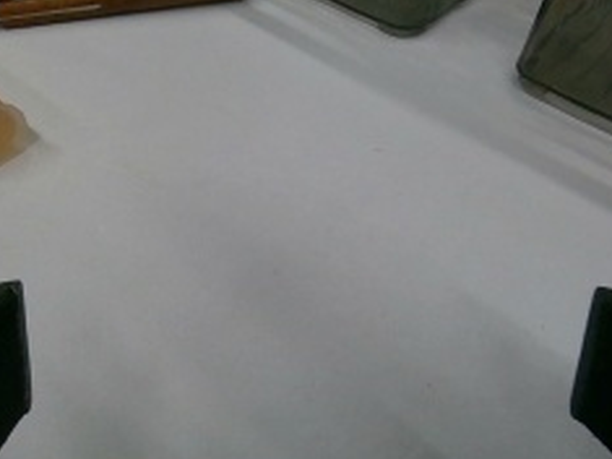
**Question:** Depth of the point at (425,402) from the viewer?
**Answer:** 12.7 cm

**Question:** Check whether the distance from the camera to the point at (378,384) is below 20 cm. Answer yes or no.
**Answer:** yes

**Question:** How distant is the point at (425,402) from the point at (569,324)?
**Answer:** 4.2 cm

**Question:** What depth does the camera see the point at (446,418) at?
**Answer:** 12.5 cm

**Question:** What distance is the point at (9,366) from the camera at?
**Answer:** 7.6 cm

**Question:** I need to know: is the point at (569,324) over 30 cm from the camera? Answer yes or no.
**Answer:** no

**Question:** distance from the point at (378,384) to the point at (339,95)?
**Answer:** 10.4 cm

